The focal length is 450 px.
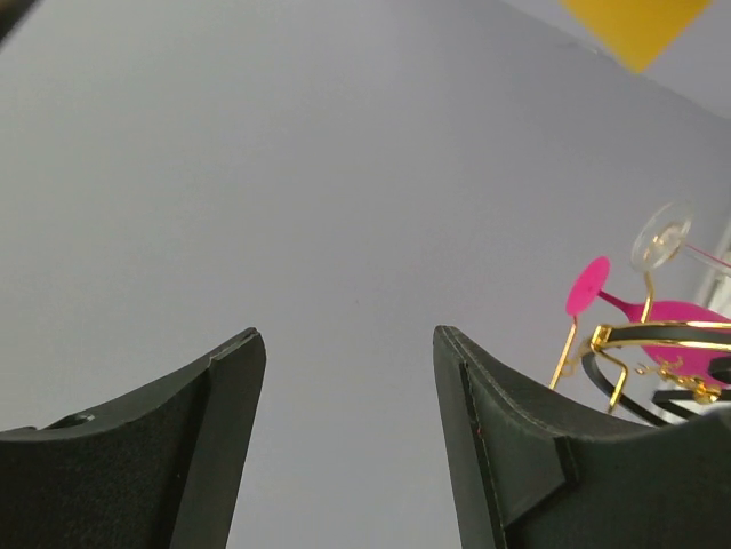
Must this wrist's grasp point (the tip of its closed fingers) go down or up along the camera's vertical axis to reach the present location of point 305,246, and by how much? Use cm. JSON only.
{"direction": "up", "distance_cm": 7.4}

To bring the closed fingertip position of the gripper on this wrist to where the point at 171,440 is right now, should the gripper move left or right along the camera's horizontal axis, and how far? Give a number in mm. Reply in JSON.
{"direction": "left", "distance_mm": 29}

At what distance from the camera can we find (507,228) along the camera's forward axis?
756mm

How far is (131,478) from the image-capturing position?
69mm

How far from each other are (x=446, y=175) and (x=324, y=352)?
361 mm

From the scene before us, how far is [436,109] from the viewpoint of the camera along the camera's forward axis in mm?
790

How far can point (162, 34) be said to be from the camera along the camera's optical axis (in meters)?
0.785

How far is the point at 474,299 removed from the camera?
0.732 metres

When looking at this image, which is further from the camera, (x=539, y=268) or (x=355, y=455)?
(x=539, y=268)

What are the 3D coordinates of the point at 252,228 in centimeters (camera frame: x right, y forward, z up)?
(-19.2, 73.7, 8.6)

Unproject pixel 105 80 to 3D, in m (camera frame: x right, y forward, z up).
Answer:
(-0.456, 0.764, 0.345)

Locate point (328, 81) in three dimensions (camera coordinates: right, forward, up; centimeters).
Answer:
(-7.3, 79.1, 35.2)

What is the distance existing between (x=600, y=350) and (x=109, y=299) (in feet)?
2.262

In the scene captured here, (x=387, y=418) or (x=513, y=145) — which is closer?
(x=387, y=418)

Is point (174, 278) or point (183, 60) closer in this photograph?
point (174, 278)

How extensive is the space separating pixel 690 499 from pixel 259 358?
0.400 feet

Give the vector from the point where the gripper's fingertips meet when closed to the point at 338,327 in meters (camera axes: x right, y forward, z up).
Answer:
(-0.042, 0.566, -0.056)

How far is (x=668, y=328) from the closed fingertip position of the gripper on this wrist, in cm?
25.6

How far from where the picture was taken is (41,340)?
2.240 feet

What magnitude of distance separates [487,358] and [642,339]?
26.4 centimetres

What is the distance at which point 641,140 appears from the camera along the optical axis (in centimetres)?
79.6

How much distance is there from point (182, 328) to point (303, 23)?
1.906ft

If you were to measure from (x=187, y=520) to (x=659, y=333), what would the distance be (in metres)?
0.319

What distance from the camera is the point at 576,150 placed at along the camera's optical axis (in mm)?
787

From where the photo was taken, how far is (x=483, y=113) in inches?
31.20
